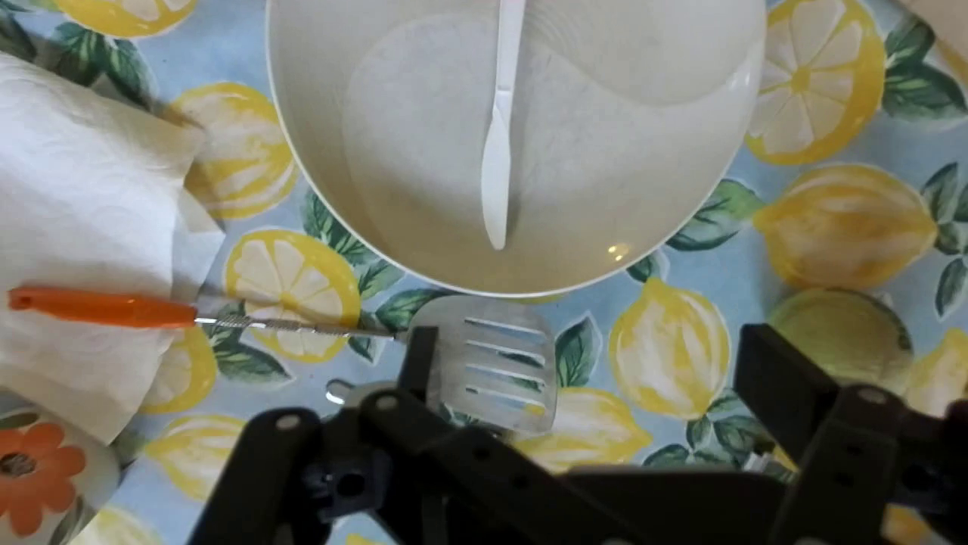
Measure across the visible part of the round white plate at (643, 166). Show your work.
Real span ≈ 20.9 cm
Edges: (292, 148), (738, 148)
Span in pixels = 738 - 292 = 446 px
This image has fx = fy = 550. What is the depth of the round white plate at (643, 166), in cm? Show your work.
Depth = focal length * real span / span in pixels = 550 * 20.9 / 446 = 25.8 cm
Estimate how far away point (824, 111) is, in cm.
28.1
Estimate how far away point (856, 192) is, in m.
0.29
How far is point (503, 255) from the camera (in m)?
0.29
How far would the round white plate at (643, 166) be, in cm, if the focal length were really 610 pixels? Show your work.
Depth = focal length * real span / span in pixels = 610 * 20.9 / 446 = 28.6 cm
